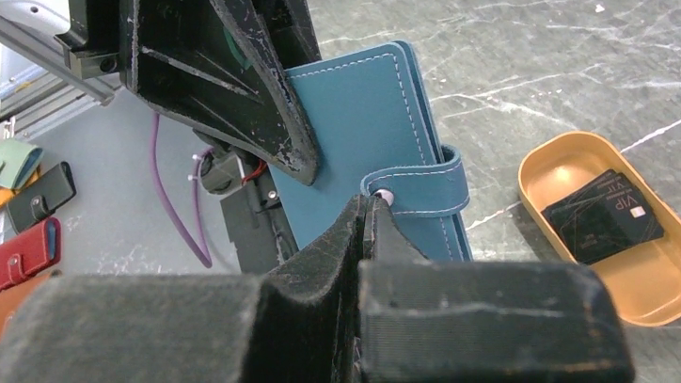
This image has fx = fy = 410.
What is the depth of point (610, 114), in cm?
46.6
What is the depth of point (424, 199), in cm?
14.8
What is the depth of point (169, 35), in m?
0.153
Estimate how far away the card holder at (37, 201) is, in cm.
61.5
